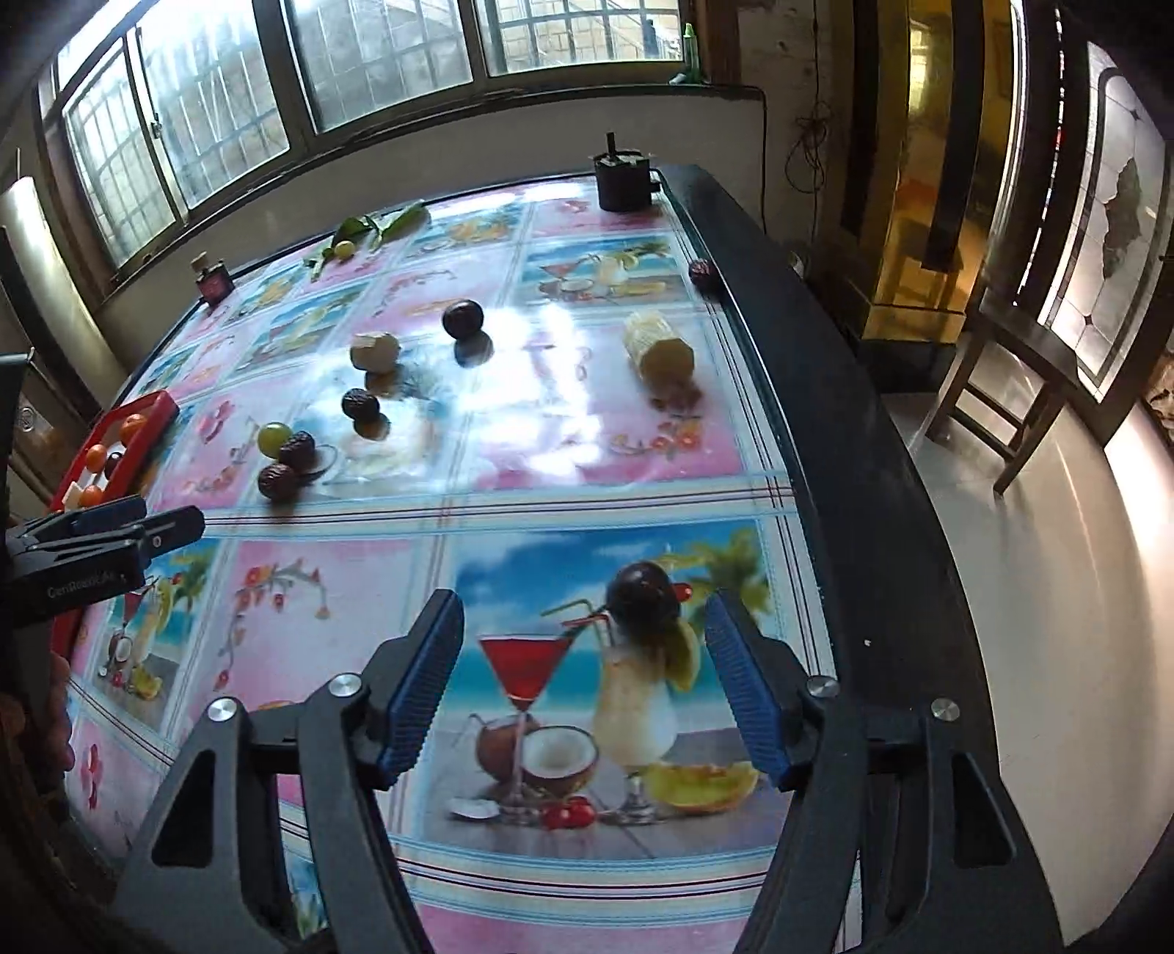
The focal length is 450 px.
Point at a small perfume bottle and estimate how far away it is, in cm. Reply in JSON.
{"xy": [218, 286], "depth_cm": 50.1}
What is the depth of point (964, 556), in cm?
84.9
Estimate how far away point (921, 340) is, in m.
1.116
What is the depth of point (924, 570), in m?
0.146
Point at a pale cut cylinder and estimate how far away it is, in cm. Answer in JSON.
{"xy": [662, 359], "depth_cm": 22.2}
